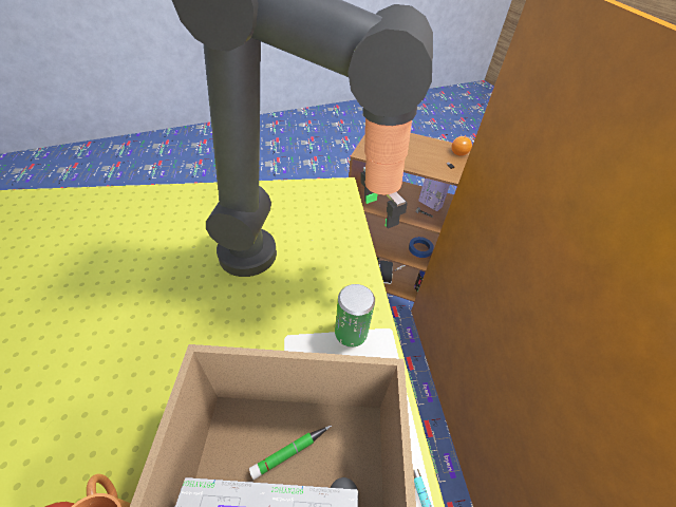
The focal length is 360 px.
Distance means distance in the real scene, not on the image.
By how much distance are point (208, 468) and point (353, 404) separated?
0.242 meters

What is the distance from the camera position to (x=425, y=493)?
52.2cm

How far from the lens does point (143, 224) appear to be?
0.884 metres

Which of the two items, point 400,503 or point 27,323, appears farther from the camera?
point 27,323

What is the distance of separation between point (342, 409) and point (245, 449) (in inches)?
6.54

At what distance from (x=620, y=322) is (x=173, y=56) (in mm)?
2787

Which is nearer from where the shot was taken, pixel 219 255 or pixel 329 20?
pixel 329 20

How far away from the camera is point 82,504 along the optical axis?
1.375 ft

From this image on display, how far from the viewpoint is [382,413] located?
578 mm

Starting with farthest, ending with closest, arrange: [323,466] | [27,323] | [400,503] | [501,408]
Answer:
1. [501,408]
2. [27,323]
3. [323,466]
4. [400,503]

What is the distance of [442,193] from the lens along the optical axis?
55.30 inches

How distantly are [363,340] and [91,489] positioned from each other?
44.7 centimetres

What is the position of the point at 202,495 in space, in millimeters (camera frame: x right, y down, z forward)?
(-157, 281, 412)

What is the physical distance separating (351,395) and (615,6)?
765 mm

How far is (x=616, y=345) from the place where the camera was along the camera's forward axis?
61.7cm

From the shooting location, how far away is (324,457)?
21.91 inches

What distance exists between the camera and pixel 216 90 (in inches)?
20.10

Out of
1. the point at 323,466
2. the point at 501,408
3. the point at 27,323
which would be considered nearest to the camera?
the point at 323,466

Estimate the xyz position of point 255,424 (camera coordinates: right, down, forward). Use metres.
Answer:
(-0.136, 0.280, 0.584)

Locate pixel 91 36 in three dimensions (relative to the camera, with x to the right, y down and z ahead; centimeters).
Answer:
(-148.7, -130.8, 214.3)

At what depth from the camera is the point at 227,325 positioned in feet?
2.318

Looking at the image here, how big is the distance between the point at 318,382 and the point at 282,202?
55.5cm
